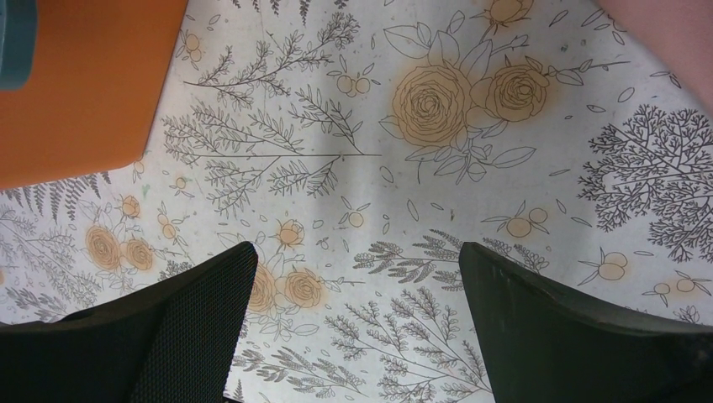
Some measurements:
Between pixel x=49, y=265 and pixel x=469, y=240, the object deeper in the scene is pixel x=49, y=265.
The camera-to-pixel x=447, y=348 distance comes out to 8.6 inches.
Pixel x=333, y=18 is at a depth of 7.6 inches.
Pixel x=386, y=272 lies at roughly 8.6 inches from the camera.
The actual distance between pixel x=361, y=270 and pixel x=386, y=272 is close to 0.6 inches.
